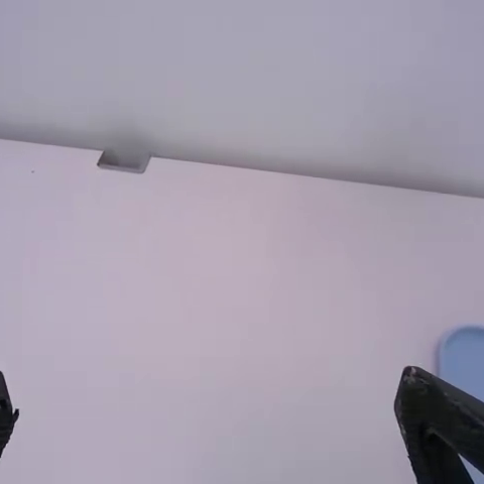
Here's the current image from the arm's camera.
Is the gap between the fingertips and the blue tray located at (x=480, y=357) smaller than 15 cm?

no

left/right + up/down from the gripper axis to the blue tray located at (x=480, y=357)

right 24.3 cm; down 16.4 cm

